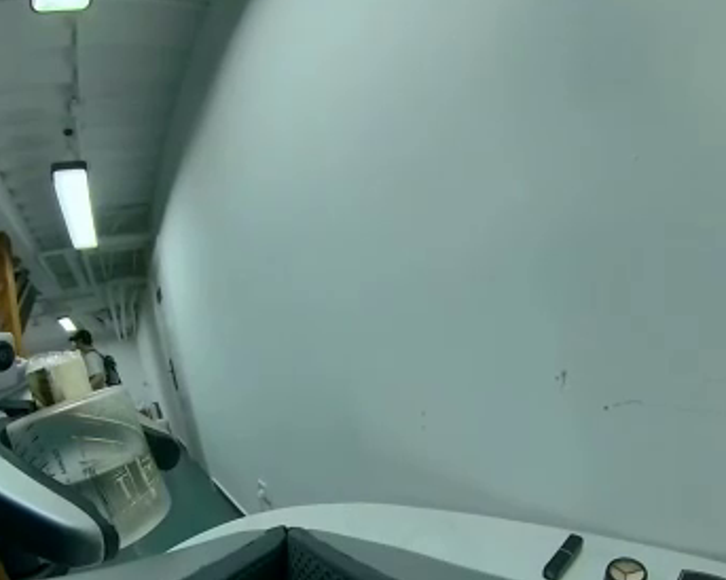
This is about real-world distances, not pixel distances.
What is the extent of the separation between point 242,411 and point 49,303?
368.3 cm

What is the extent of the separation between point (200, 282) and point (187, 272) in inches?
10.72

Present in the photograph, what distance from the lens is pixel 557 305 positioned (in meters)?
0.40

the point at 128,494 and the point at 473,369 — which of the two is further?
the point at 473,369

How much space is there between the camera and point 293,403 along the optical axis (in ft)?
3.05

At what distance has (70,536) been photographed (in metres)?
0.06

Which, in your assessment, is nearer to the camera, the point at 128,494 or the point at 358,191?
the point at 128,494

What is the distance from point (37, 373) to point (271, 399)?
100.7 centimetres

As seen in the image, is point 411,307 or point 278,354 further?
point 278,354

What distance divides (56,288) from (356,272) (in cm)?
406.0

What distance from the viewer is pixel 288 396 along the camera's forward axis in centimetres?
94.9

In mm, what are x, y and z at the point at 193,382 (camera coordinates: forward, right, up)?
(2062, -1242, -640)

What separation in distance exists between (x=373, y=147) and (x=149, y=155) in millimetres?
2099

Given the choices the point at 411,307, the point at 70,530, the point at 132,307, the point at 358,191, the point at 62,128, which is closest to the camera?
the point at 70,530

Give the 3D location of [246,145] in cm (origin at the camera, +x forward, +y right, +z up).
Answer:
(99.8, -35.3, 48.5)

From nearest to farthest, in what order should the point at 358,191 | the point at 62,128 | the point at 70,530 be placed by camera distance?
1. the point at 70,530
2. the point at 358,191
3. the point at 62,128

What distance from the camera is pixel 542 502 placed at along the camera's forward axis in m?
0.39

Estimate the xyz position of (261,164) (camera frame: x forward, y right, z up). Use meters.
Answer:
(0.939, -0.287, 0.388)

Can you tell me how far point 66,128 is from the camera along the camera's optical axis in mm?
1361

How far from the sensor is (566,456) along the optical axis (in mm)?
373

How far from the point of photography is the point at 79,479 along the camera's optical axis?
0.09 metres

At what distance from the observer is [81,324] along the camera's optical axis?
3268 mm

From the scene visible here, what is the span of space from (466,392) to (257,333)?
0.79 m
